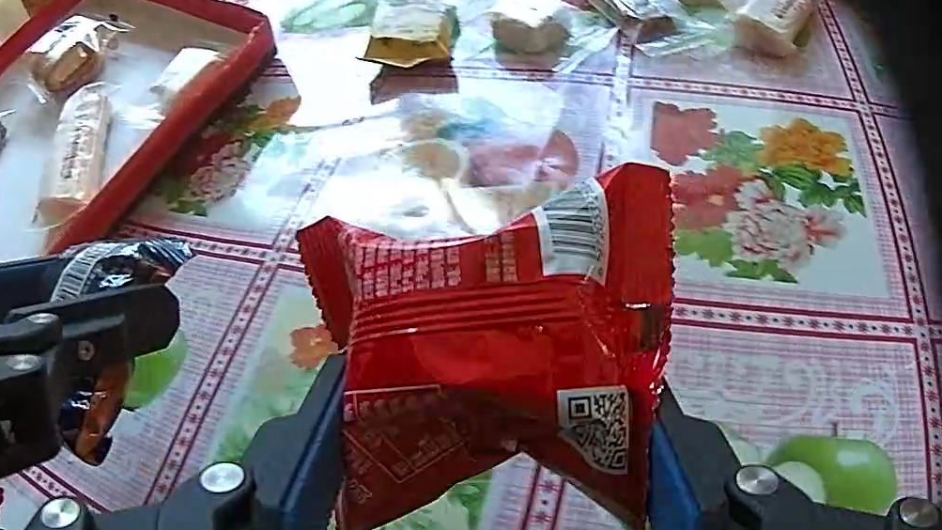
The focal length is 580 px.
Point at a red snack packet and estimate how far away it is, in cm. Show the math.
Position in the image: (526, 335)
Opposite edges: (346, 385), (669, 341)
Apparent span = sqrt((669 - 346)**2 + (385 - 341)**2) = 326 px
Actual span ~ 5.8 cm
Depth = focal length * actual span / apparent span = 580 * 5.8 / 326 = 10.3 cm
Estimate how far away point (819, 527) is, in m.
0.062
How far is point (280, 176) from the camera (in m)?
0.243
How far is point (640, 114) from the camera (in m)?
0.237
